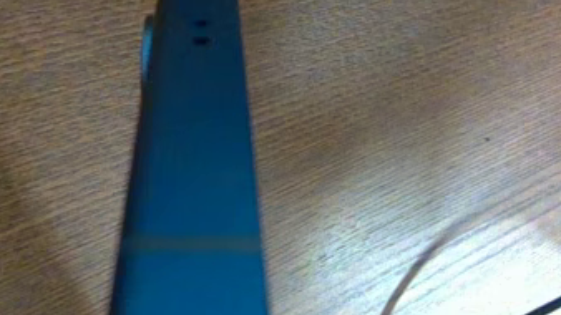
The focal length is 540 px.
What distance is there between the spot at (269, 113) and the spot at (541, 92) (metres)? Around 0.142 meters, point to point.
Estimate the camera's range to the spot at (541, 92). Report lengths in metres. The spot at (541, 92) sits about 0.245 meters away.
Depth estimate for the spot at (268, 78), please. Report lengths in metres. About 0.156 meters.
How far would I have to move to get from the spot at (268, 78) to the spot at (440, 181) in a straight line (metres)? Around 0.099 meters.
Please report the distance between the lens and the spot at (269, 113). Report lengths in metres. It's about 0.161 meters away.
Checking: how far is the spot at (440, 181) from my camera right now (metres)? Maybe 0.222 meters.
